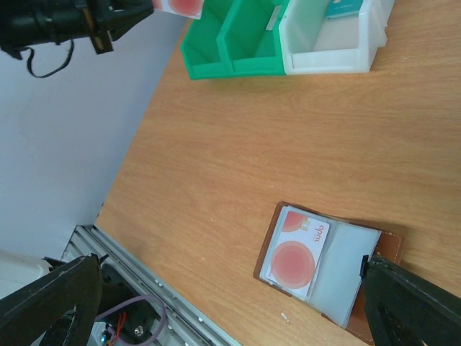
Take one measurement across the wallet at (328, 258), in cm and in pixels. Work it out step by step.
Physical size ≈ 9.9 cm
Edges: (313, 307), (341, 219)
Size in pixels = √((341 − 313)² + (307 − 219)²) = 92 px
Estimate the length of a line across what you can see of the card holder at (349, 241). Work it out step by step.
Physical size ≈ 9.8 cm
Edges: (313, 307), (341, 219)
Size in pixels = √((341 − 313)² + (307 − 219)²) = 92 px
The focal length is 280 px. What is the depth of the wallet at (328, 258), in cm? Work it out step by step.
Depth = focal length × physical size ÷ size in pixels = 280 × 9.9 ÷ 92 = 30.1 cm
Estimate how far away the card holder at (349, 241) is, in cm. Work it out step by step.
Depth = focal length × physical size ÷ size in pixels = 280 × 9.8 ÷ 92 = 29.8 cm
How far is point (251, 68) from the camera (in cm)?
45.8
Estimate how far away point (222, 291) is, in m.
0.39
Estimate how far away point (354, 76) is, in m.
0.38
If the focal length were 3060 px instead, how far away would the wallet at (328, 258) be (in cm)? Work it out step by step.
Depth = focal length × physical size ÷ size in pixels = 3060 × 9.9 ÷ 92 = 329.3 cm
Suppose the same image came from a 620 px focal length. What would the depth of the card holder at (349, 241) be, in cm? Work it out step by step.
Depth = focal length × physical size ÷ size in pixels = 620 × 9.8 ÷ 92 = 66.0 cm
